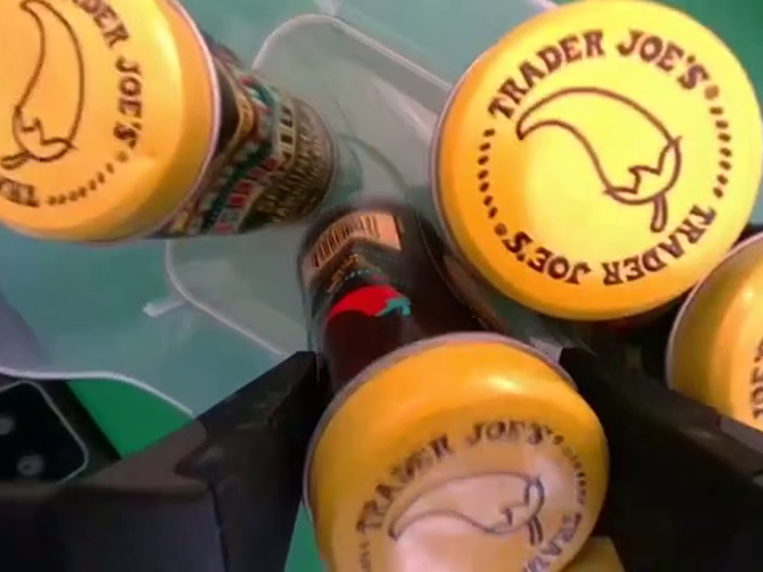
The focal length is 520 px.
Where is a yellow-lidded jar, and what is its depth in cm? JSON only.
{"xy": [598, 158], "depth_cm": 7.7}
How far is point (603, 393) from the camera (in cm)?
8.7
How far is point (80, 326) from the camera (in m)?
0.210
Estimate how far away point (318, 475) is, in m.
0.078
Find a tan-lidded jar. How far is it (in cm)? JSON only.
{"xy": [112, 135], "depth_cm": 7.9}
